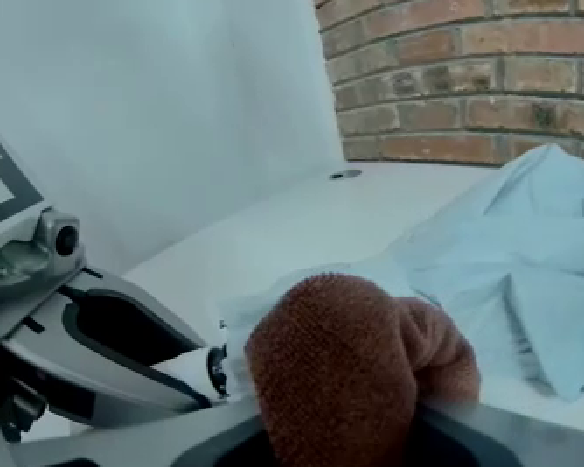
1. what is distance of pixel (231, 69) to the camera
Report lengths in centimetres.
From the viewpoint of this photo, pixel (231, 69) is 47.2 cm away.
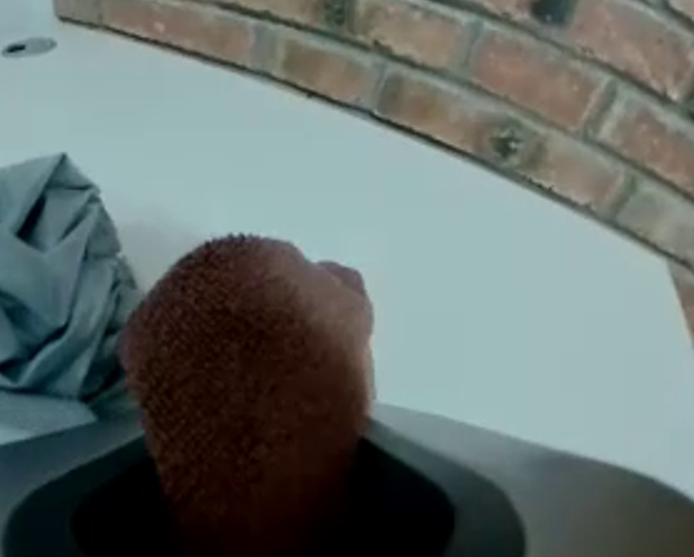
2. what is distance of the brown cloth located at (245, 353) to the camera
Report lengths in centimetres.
From the viewpoint of this photo, the brown cloth located at (245, 353) is 7.0 cm away.
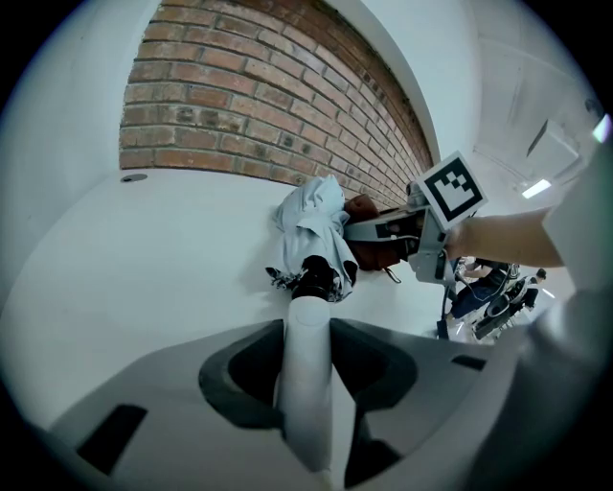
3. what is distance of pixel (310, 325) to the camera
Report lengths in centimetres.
From the viewpoint of this photo, pixel (310, 325) is 9.0 cm away.
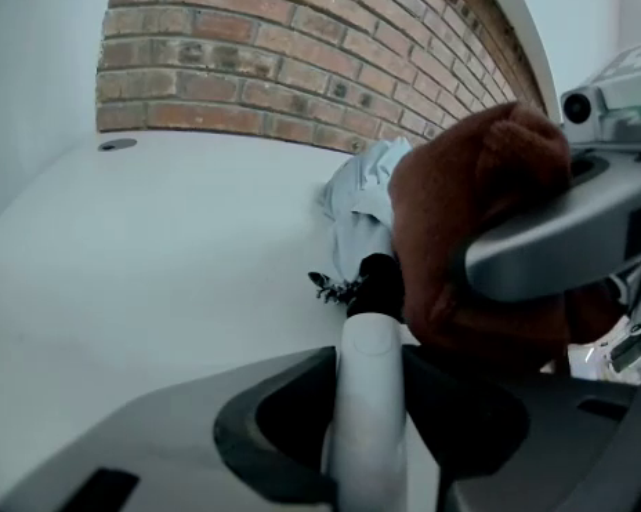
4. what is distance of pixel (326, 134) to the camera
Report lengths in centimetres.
From the viewpoint of this photo, pixel (326, 134) is 48.7 cm away.
